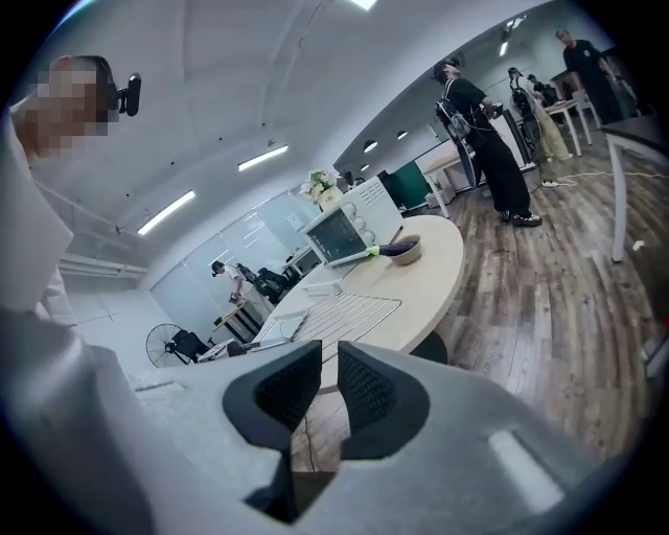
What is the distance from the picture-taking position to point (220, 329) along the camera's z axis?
297.9 cm

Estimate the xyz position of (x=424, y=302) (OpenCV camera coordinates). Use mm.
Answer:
(193, 78, 285)

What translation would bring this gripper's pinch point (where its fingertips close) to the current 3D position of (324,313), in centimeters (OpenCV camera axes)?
(-0.9, 11.6, 40.7)

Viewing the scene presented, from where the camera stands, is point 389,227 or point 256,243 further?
point 256,243

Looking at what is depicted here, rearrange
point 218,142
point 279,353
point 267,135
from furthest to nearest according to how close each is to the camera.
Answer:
1. point 267,135
2. point 218,142
3. point 279,353

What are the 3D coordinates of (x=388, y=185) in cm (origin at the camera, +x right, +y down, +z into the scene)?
(133.8, -177.9, 324.6)

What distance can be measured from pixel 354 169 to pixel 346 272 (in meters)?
5.000

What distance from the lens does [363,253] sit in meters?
0.660

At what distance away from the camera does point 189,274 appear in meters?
3.022

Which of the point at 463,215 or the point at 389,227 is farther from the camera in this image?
the point at 463,215

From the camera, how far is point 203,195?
3221 mm

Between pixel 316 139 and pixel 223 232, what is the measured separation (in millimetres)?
3485

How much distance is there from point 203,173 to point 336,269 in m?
4.105

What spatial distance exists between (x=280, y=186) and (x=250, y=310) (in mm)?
3523

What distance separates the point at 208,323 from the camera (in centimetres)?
305.3

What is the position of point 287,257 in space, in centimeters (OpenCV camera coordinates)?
(-112.3, -16.7, 419.5)

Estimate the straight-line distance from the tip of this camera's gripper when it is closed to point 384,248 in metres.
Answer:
0.391

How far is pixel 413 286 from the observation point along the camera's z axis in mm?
345

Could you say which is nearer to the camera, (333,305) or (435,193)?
(333,305)

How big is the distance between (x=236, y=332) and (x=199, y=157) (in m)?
3.767

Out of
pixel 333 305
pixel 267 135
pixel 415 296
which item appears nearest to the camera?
pixel 415 296

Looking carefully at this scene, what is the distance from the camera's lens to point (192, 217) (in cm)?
311.5

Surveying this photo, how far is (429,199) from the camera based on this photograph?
2.653m

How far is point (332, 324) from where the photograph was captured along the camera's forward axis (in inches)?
17.06

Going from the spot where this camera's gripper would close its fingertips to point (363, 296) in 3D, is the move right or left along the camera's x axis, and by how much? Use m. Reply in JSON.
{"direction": "right", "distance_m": 0.108}

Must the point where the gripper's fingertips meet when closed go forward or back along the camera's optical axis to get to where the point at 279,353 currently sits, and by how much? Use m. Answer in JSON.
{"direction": "back", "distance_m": 0.026}

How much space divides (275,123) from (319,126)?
1.101m
